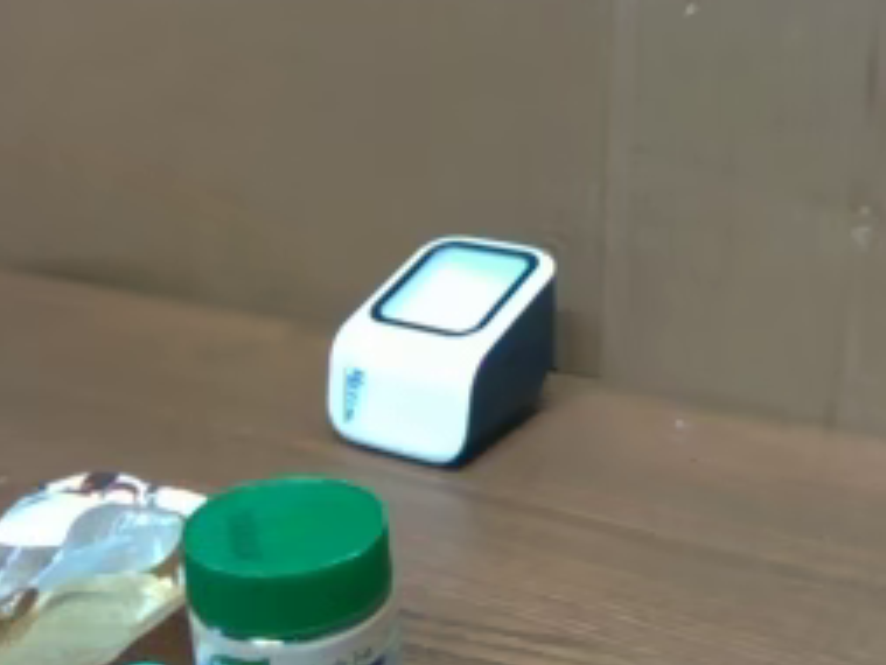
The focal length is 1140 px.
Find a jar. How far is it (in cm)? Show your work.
Location: (288, 572)
Edge pixels: (193, 646), (398, 620)
Size in pixels = √((398 − 193)² + (646 − 620)²) = 207 px
True size ≈ 6.5 cm
Distance = focal length × true size / size in pixels = 1140 × 6.5 / 207 = 35.8 cm
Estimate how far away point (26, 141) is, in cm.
92.7
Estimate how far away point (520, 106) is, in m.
0.679
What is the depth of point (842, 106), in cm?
58.8
